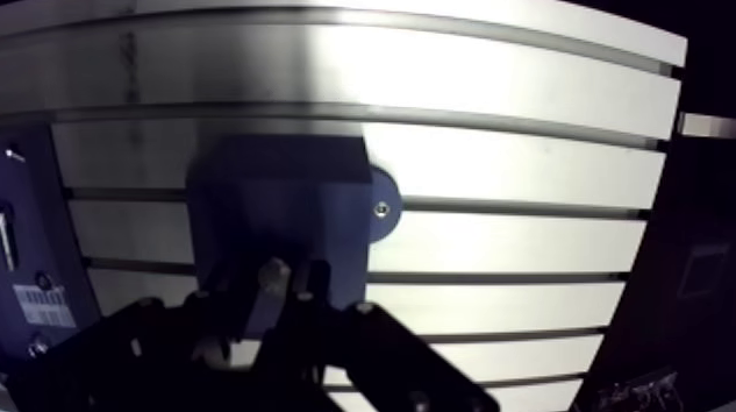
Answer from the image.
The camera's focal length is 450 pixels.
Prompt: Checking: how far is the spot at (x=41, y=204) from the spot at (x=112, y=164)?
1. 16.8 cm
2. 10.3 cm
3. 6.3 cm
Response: 3. 6.3 cm

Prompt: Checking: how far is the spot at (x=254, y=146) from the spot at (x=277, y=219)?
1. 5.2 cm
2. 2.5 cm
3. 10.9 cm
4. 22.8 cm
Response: 1. 5.2 cm

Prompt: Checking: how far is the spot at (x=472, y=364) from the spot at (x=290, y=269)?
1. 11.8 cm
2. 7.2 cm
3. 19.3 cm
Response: 3. 19.3 cm

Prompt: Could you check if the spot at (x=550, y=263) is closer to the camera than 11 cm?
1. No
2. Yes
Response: 1. No

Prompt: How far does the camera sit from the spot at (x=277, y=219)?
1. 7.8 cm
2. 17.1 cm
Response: 2. 17.1 cm

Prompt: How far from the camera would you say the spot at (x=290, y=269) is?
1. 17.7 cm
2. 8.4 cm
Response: 1. 17.7 cm

